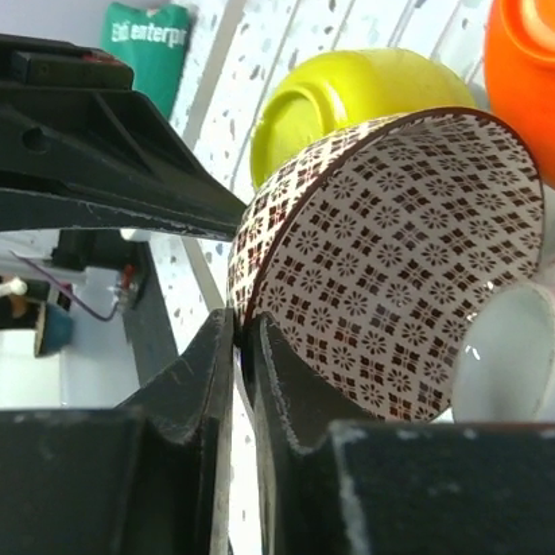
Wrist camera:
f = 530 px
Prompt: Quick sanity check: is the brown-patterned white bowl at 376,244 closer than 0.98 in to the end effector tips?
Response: nope

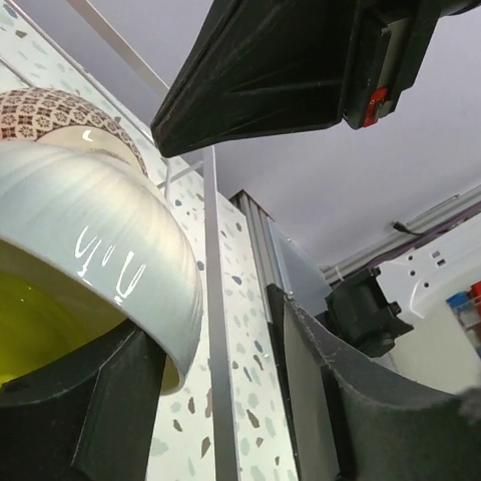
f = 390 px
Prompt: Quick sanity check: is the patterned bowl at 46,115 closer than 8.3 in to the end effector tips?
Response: yep

